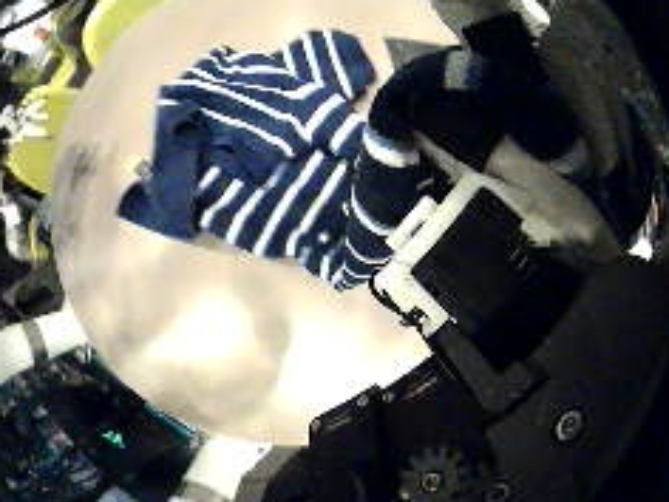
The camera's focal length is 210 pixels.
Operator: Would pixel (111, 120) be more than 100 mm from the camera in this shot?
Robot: Yes.
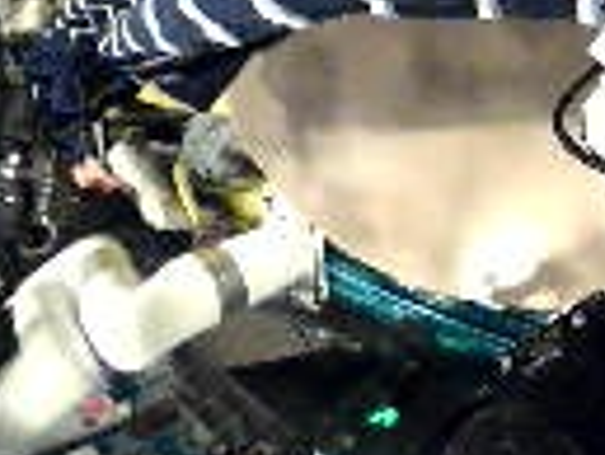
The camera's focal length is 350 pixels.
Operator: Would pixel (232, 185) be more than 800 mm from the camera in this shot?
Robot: Yes.
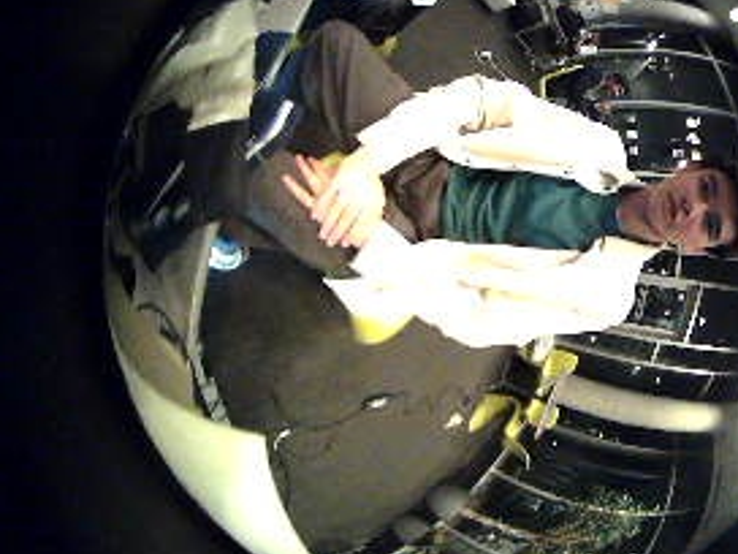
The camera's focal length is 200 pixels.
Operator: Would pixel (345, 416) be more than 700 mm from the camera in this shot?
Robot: Yes.
